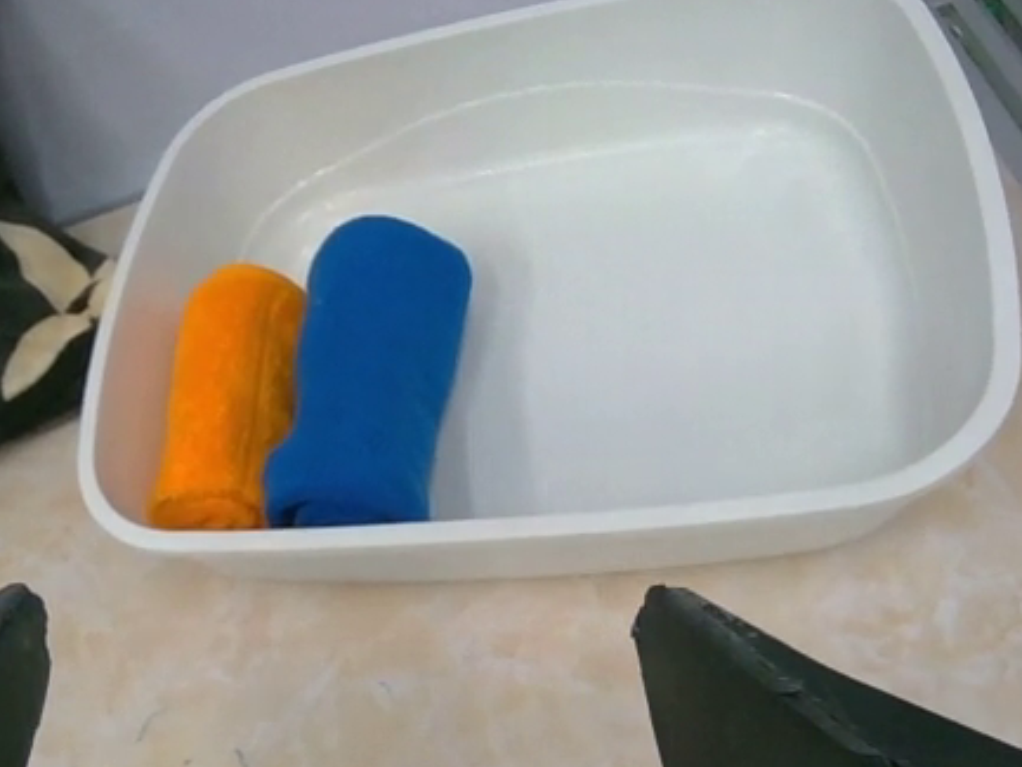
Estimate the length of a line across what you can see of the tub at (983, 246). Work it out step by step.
Real size ≈ 35.9 cm
Opposite edges: (96, 363), (1008, 222)
Size in pixels = sqrt((1008 - 96)^2 + (363 - 222)^2) = 923 px
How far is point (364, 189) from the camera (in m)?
0.56
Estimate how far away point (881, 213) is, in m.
0.45
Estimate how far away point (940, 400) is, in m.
0.38
